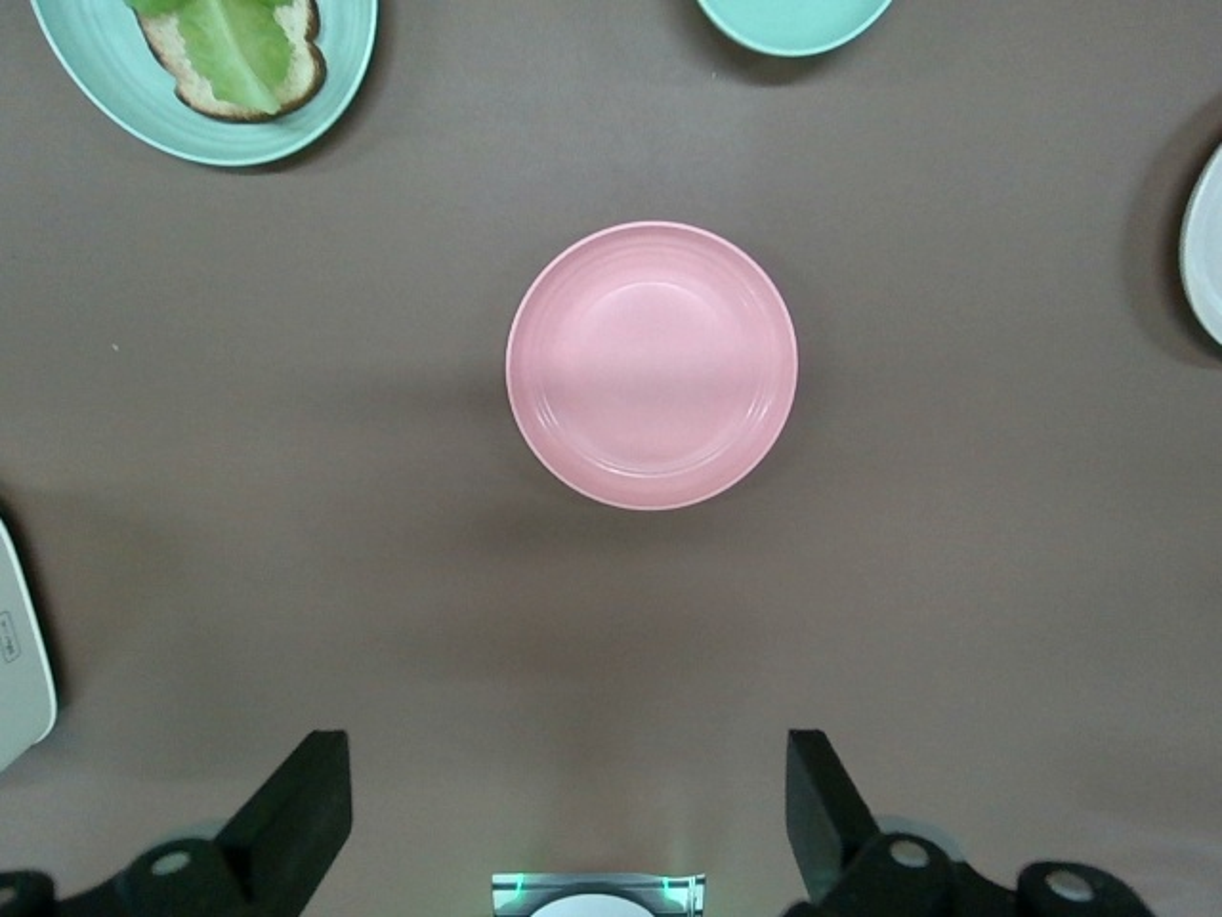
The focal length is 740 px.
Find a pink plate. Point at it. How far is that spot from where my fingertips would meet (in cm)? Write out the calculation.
Where the fingertips would meet: at (570, 746), depth ≈ 16.4 cm
Pink plate: at (652, 362), depth ≈ 52.2 cm
Forward = object depth - fingertip depth = 52.2 - 16.4 = 35.8 cm
Right of the fingertips ≈ 3.5 cm
Down from the fingertips ≈ -13.6 cm
Total distance = √(forward² + right² + down²) = √(35.8² + 3.5² + (-13.6)²) = 38.5 cm
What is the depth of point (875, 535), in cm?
56.9
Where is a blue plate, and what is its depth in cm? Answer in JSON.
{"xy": [96, 37], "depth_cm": 44.3}
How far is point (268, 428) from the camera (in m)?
0.532
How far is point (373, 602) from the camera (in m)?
0.576
